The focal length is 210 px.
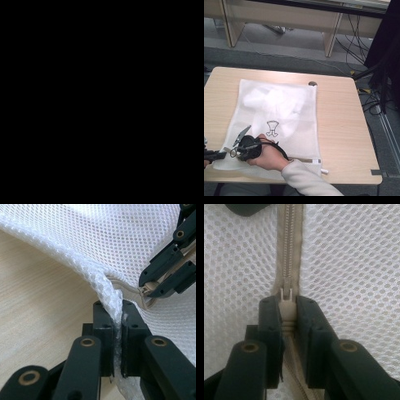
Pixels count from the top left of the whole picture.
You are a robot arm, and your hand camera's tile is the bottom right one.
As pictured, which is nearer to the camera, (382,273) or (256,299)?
(256,299)

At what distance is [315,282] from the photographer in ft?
0.351

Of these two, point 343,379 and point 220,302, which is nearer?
point 343,379

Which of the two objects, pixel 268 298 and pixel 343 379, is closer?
pixel 343 379

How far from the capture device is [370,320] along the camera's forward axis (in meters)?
0.125

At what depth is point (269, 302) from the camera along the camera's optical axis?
8.8 cm

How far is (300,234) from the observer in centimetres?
9.7

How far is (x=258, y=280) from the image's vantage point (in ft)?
0.319

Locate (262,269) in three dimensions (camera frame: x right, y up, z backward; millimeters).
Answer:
(-19, 15, -97)

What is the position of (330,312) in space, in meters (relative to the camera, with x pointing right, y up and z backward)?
(0.014, -0.005, -0.111)

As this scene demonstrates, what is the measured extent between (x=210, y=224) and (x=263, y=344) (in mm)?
79

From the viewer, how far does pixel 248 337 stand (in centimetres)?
7.2

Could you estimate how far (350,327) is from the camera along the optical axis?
4.52 inches

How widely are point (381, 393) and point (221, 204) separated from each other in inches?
4.35

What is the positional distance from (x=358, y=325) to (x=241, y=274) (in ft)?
0.216

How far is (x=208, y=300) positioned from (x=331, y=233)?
76 mm

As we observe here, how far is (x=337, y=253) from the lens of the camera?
0.409 feet
